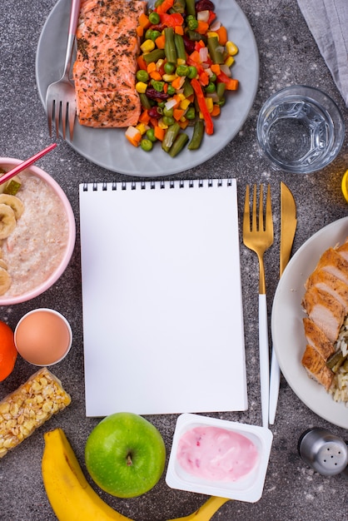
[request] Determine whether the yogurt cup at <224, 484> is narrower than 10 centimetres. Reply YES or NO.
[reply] YES
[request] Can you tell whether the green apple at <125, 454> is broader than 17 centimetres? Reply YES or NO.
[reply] NO
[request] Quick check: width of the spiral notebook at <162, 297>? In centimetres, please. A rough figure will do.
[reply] 14 centimetres or so.
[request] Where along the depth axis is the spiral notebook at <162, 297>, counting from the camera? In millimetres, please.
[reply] About 717 millimetres.
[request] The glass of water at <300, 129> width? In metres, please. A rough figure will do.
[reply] The glass of water at <300, 129>: about 0.08 metres.
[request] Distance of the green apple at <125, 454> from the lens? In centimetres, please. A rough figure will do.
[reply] 66 centimetres, roughly.
